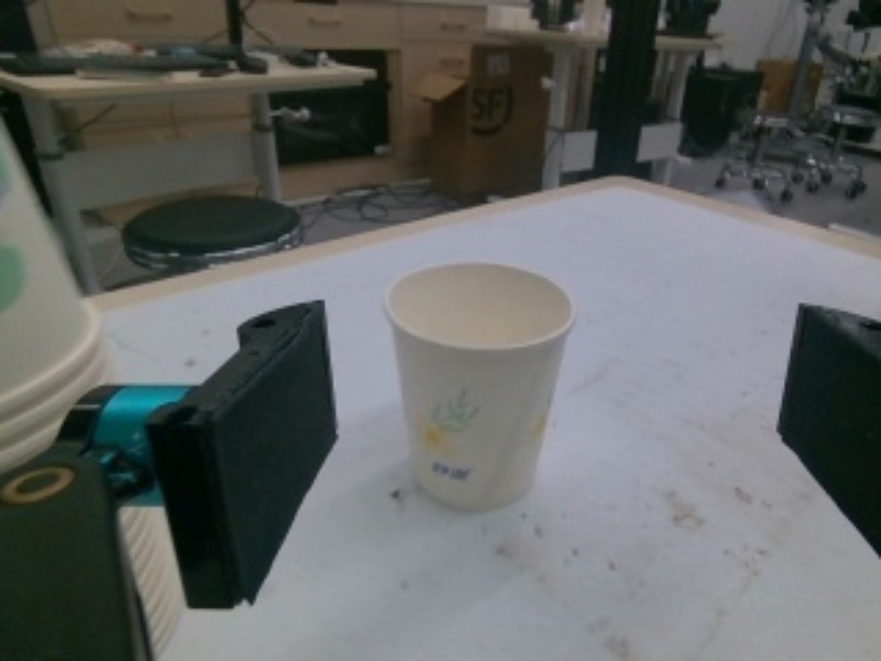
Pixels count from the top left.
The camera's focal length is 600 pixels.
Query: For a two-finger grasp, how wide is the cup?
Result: 5.6 centimeters
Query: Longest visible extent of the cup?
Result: 9.9 centimeters
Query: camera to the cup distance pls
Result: 19.8 centimeters
